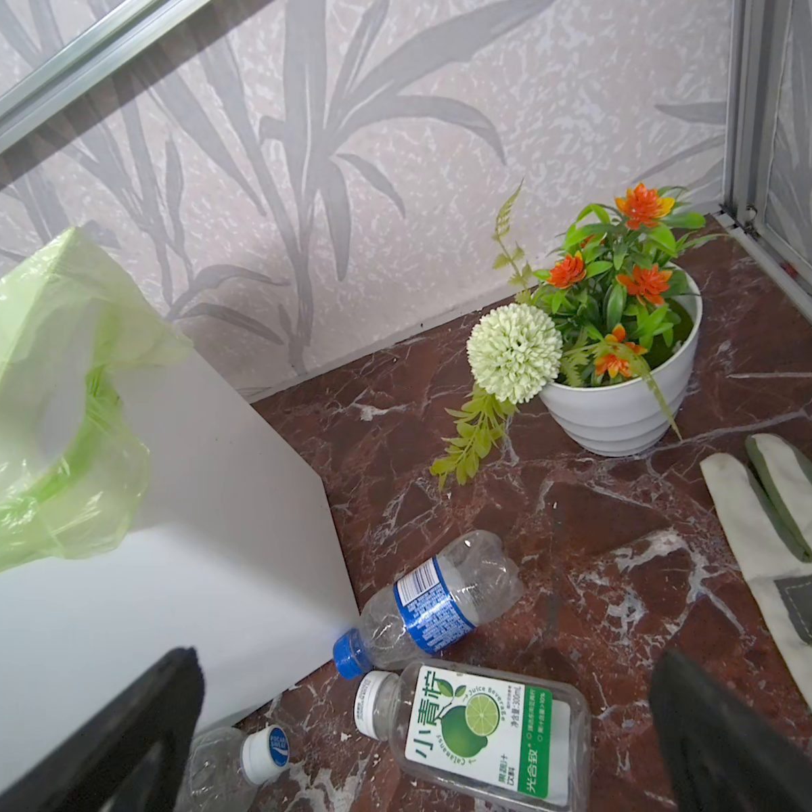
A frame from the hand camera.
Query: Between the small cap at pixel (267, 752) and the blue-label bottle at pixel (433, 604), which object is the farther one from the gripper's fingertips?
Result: the small cap
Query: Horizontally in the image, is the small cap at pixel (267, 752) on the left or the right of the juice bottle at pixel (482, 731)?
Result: left
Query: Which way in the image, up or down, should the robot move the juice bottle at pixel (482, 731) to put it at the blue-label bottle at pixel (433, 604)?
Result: up
